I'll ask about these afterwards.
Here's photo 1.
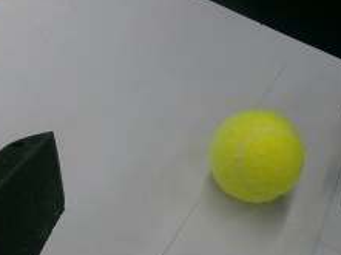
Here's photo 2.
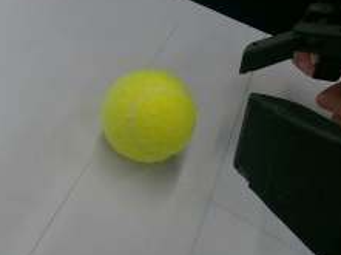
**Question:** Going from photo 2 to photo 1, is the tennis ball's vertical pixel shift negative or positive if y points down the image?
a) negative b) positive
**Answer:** b) positive

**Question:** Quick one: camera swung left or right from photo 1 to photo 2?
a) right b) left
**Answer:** a) right

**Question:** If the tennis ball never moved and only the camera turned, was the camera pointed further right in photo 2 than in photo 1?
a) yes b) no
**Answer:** a) yes

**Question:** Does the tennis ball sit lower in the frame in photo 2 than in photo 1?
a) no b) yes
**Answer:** a) no

